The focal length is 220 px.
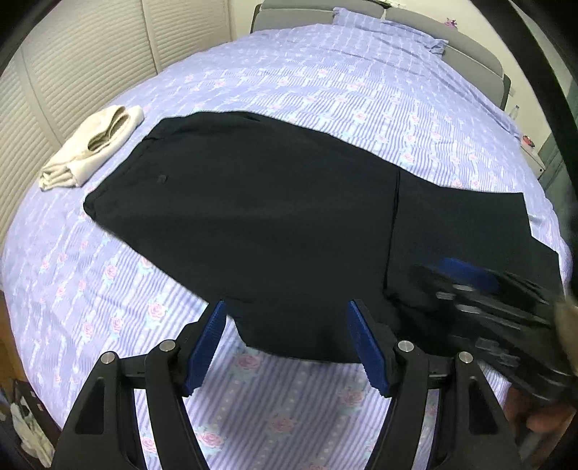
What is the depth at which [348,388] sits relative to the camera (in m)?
0.159

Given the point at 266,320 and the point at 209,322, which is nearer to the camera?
the point at 209,322

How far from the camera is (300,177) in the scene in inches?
9.89

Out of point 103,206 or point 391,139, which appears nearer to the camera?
point 103,206

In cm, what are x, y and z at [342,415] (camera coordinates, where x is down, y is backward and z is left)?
(14.8, -14.7, -5.0)

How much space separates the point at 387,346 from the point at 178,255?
197 millimetres

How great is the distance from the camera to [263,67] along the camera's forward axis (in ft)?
1.668

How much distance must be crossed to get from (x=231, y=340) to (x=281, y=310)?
54 millimetres

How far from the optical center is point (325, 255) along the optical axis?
20.3 cm

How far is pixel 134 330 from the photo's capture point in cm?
17.9

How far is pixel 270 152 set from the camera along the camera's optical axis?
0.272 metres

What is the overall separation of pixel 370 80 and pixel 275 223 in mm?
595

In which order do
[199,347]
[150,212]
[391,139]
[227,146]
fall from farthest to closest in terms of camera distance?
[391,139] → [227,146] → [150,212] → [199,347]

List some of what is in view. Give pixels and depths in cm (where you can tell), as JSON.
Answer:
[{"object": "folded cream garment", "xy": [90, 148]}, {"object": "grey headboard", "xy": [452, 40]}, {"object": "purple flowered bed", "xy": [325, 80], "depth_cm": 44.7}]

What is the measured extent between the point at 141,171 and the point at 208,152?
116mm

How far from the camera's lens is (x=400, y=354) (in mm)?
69

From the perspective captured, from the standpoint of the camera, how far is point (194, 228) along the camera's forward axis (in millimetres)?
216

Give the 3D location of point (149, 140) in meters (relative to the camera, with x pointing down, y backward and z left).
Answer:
(-0.184, -0.300, 0.238)
